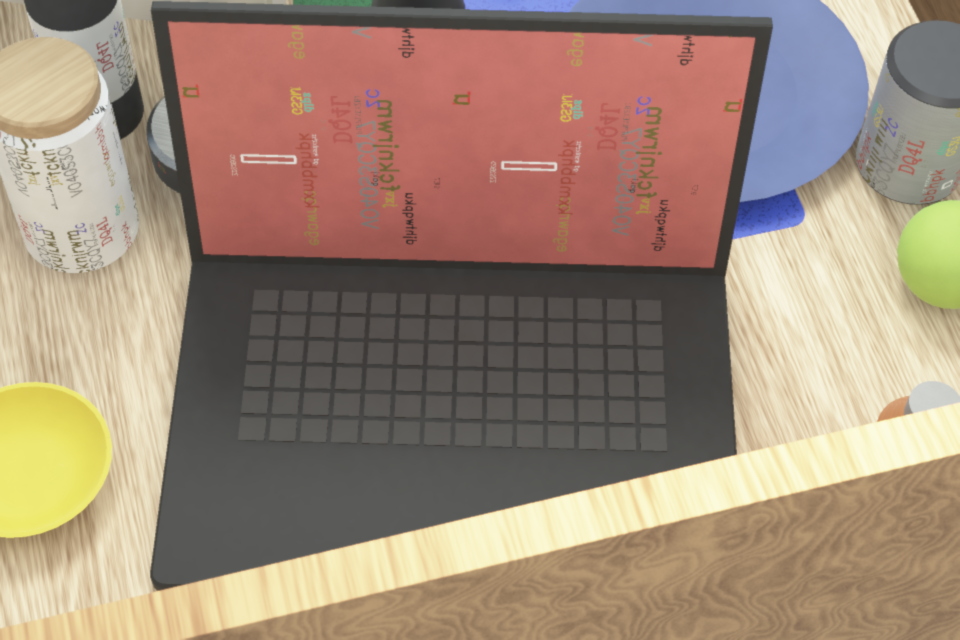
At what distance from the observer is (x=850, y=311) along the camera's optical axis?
1153 mm

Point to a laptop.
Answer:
(442,264)

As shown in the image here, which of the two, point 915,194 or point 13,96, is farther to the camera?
point 915,194

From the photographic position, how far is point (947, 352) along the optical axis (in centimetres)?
113.7

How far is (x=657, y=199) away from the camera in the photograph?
1098mm

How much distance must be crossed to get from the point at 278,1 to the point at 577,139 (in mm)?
316

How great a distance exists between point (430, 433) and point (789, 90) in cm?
38.0

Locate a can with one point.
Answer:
(915,117)

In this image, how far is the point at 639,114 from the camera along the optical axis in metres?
1.043

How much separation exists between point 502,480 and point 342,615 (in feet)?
1.453

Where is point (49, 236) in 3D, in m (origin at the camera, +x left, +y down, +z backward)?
(0.274, -0.053, -1.120)

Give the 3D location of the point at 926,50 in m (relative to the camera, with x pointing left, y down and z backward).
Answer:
(-0.287, -0.173, -1.132)

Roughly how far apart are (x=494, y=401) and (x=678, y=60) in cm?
24.2

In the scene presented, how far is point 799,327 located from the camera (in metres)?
1.146

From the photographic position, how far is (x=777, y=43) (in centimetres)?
127.2

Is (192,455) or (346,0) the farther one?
(346,0)

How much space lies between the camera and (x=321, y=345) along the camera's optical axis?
111.7 cm

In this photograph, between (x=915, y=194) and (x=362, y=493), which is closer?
(x=362, y=493)

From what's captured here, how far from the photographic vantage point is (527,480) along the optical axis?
1068mm
